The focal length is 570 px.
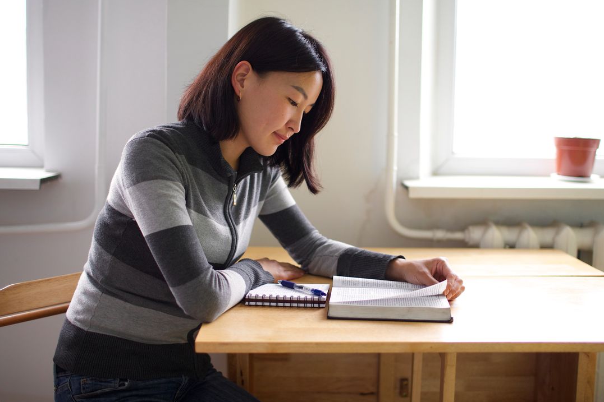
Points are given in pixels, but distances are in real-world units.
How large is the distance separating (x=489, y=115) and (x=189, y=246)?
1380 millimetres

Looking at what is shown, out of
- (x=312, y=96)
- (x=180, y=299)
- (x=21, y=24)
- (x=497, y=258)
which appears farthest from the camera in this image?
(x=21, y=24)

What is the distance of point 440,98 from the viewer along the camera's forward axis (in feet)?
6.55

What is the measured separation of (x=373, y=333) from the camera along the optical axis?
1022mm

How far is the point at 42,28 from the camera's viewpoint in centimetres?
182

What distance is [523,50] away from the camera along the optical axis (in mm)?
1986

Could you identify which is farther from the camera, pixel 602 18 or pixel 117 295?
pixel 602 18

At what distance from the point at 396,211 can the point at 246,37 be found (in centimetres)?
91

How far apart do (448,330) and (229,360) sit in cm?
80

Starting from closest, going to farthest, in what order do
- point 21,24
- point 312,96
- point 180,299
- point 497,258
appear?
point 180,299, point 312,96, point 497,258, point 21,24

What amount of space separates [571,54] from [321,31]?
0.91 m

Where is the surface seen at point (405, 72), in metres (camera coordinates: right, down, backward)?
(0.33, -0.42, -1.82)

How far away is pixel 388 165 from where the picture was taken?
5.91 ft

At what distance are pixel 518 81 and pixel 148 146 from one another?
4.74ft

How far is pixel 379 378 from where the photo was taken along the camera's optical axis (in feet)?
5.79

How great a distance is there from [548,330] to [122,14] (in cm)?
147

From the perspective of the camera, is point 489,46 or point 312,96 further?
point 489,46

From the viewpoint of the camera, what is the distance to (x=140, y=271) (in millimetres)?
1142

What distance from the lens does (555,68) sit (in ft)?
6.54

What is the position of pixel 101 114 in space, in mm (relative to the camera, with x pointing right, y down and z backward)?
(-614, -266, -1757)

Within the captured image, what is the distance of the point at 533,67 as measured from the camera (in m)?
1.99

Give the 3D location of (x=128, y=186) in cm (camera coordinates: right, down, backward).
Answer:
(-32, -3, -106)

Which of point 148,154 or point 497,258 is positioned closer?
point 148,154
